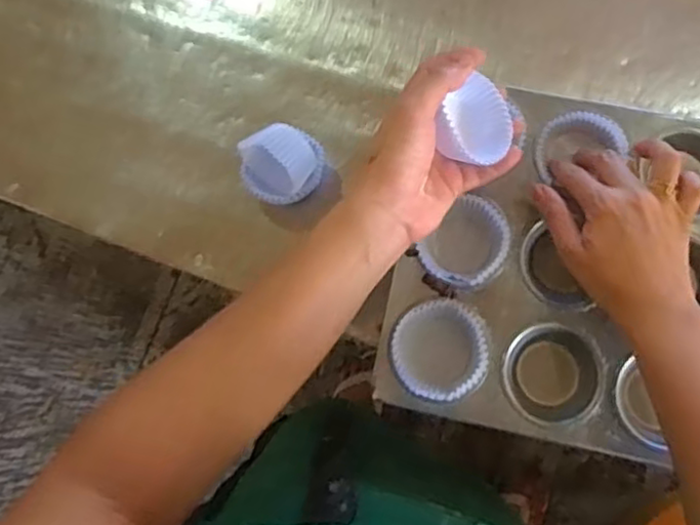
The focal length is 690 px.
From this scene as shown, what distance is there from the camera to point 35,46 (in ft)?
2.017

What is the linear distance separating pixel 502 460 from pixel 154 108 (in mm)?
1029

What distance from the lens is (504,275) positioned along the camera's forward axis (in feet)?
1.718

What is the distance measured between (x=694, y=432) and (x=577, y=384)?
0.383 feet

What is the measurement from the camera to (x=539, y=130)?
531 mm

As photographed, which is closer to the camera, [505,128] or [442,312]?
[505,128]

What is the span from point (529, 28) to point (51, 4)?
0.431 metres

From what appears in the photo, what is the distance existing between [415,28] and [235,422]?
356 mm

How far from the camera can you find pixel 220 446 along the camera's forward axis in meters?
0.419

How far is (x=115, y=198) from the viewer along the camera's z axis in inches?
23.64

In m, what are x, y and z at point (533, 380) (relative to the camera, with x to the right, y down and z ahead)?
(0.141, 0.088, 0.532)

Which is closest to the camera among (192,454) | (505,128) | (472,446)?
(192,454)

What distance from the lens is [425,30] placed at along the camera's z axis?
0.576m

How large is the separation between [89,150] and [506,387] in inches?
15.78

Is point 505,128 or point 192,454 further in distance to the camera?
point 505,128

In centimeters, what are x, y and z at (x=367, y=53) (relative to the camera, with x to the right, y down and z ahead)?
(1.5, -18.3, 58.1)

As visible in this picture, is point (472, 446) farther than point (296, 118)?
Yes

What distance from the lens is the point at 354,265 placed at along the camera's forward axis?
42.5cm

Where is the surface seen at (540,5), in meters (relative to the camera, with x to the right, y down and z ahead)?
(0.168, -0.225, 0.565)

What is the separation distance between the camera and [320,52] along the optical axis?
1.912 feet

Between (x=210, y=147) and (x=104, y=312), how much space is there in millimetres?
1042

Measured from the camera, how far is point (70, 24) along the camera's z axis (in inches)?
24.14

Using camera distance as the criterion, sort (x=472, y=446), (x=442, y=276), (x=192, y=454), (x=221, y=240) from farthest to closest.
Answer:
1. (x=472, y=446)
2. (x=221, y=240)
3. (x=442, y=276)
4. (x=192, y=454)
